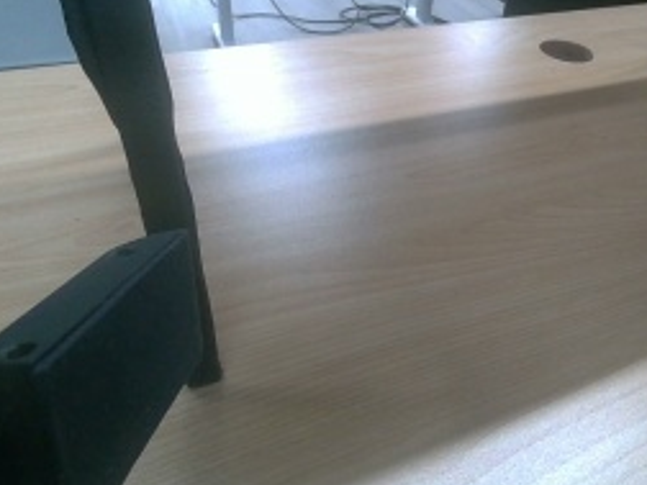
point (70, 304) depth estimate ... 2.9 inches
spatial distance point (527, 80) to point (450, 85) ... 2.3 inches
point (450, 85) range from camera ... 14.5 inches
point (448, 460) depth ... 6.8 inches
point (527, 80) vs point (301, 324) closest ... point (301, 324)
